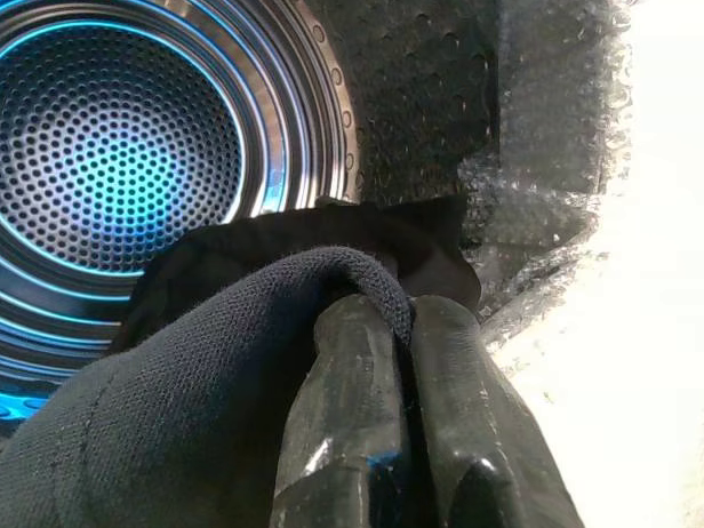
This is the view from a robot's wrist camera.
| estimated depth of the spot at (390, 391) | 62 millimeters. |
| the spot at (127, 118) depth value | 587 millimeters. |
| more distant: the spot at (89, 406) or the spot at (374, 191) | The spot at (374, 191). |
